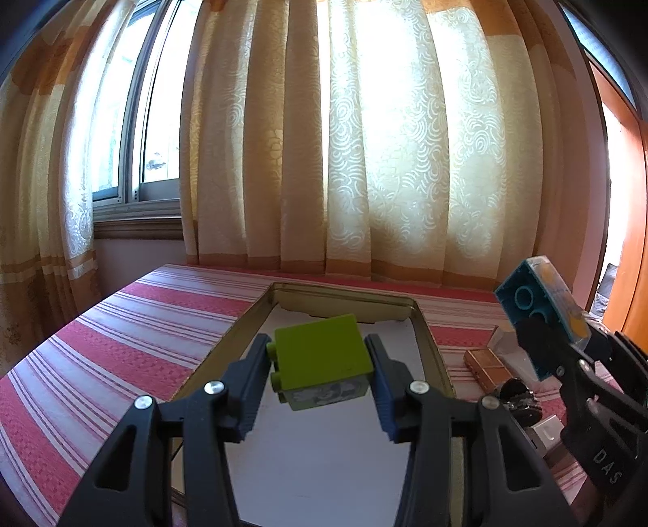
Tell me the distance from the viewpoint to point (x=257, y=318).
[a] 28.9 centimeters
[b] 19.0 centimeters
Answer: [a] 28.9 centimeters
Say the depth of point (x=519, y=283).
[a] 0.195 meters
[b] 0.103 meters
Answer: [b] 0.103 meters
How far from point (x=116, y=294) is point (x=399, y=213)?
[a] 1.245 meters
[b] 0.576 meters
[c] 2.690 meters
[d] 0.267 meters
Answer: [b] 0.576 meters
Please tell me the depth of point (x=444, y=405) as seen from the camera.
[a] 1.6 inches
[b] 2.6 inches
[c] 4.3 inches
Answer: [b] 2.6 inches
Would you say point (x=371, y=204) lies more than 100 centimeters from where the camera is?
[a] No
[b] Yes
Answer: [a] No
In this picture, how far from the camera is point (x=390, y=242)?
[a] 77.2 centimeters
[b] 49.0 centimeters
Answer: [b] 49.0 centimeters
